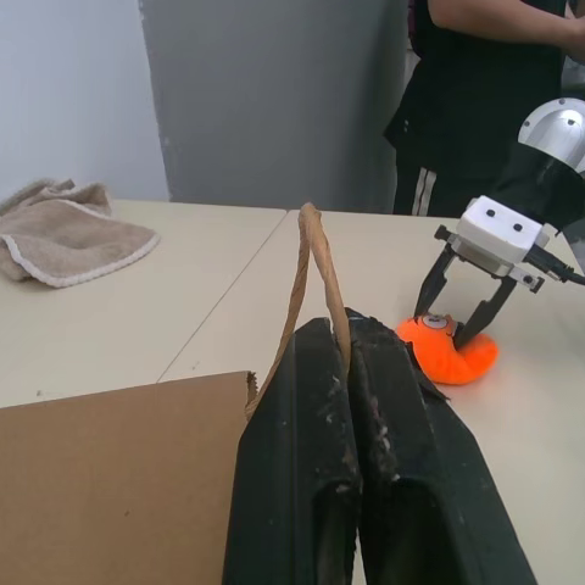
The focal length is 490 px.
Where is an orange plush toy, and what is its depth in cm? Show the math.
Pixel: (444, 365)
Endpoints: (399, 327), (485, 372)
Size in pixels = √((485 - 399)² + (372 - 327)²) = 97 px
Physical size ≈ 8.1 cm
Distance = focal length × physical size / size in pixels = 490 × 8.1 / 97 = 40.9 cm
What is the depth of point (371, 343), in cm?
7.5
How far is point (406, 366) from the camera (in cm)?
7.1
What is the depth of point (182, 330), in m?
0.515
